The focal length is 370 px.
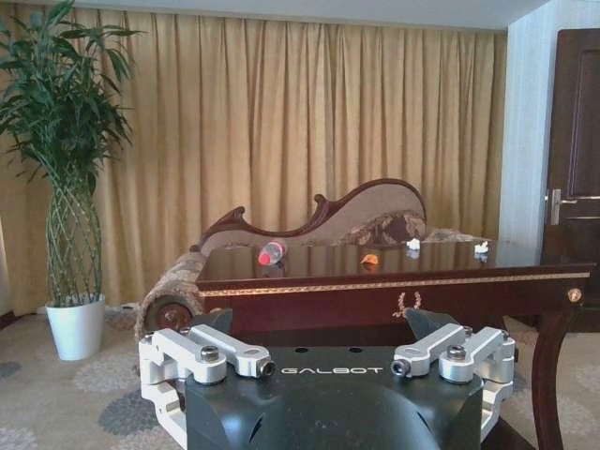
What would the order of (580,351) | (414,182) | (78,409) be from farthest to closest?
(414,182) > (580,351) > (78,409)

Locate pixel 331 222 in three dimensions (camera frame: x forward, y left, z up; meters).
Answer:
(2.655, -0.216, 0.049)

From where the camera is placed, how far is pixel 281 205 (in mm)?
3161

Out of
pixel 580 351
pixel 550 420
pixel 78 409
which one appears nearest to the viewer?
pixel 550 420

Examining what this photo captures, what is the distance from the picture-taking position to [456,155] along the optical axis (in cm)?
331.7

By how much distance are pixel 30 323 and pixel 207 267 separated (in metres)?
2.56

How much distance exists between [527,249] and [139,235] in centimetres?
265.4

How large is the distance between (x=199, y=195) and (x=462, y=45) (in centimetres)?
265.7

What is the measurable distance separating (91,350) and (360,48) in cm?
304.0

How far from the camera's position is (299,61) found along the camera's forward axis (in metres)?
3.03

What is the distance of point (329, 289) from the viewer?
1.02 m

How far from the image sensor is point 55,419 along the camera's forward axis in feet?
5.62

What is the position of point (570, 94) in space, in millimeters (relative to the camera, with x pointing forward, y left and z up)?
(2402, -1764, 887)

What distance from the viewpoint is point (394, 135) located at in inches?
128.10

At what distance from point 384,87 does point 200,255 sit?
83.35 inches

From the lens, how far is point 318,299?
1.02 meters

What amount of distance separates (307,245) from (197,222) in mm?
1085

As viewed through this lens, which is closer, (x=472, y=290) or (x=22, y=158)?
(x=472, y=290)

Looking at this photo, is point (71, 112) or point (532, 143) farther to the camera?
point (532, 143)

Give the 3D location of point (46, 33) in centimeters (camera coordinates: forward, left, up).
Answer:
(206.3, 143.1, 110.3)

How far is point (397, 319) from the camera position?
3.515 feet

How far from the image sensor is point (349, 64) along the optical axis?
310.8cm

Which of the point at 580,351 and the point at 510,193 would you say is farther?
the point at 510,193
